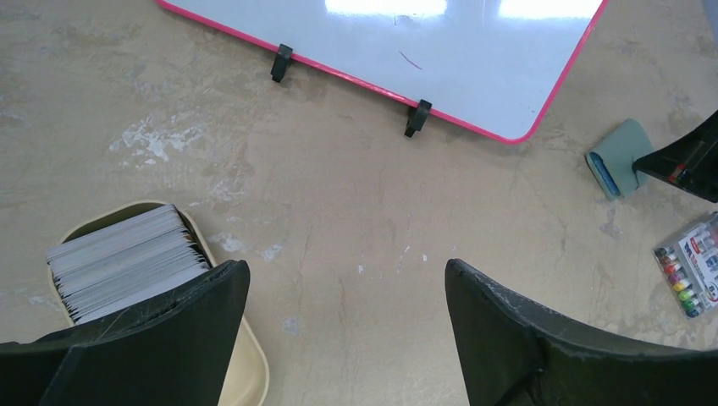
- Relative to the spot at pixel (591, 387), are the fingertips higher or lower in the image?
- In the image, the fingertips appear higher than the spot at pixel (591, 387).
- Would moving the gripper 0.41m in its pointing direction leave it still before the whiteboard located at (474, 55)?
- no
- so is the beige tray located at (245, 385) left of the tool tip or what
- yes
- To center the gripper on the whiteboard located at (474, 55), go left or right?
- Right, as far as I can tell.
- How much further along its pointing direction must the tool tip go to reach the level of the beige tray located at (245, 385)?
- Approximately 14mm.
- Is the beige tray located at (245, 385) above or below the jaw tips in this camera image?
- In the camera image, the beige tray located at (245, 385) is below the jaw tips.
